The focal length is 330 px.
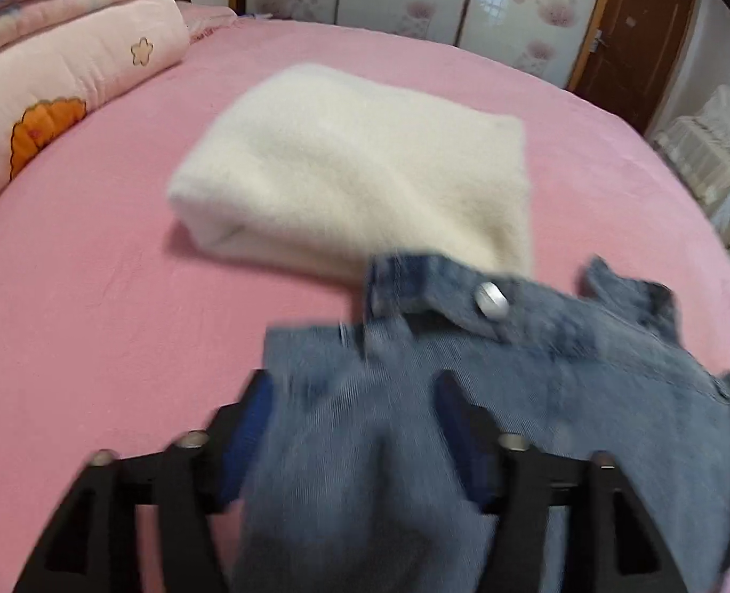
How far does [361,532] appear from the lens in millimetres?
117

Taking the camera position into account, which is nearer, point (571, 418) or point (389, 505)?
point (389, 505)

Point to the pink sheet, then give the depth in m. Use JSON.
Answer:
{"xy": [84, 306], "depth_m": 0.163}

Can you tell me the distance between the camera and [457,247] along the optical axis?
18.5 cm

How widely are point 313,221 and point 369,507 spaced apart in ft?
0.497

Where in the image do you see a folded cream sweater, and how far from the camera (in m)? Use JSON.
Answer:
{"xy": [356, 173], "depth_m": 0.189}

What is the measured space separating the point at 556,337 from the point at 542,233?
14.0 centimetres

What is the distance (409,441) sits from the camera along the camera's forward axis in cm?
14.6

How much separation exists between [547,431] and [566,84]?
81.50 inches

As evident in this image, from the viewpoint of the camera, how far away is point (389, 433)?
148mm

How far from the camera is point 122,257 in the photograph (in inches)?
7.52

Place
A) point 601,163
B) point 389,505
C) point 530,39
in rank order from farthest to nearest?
point 530,39, point 601,163, point 389,505

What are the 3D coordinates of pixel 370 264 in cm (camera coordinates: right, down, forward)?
(0.3, -1.7, 17.8)

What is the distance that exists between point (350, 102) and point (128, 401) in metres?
0.258

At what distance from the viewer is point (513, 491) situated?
0.057 m

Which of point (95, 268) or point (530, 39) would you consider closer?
point (95, 268)

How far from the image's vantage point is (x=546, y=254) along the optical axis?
0.849ft

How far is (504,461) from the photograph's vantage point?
0.229ft

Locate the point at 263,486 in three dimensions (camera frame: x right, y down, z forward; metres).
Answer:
(-0.045, 0.085, 0.125)
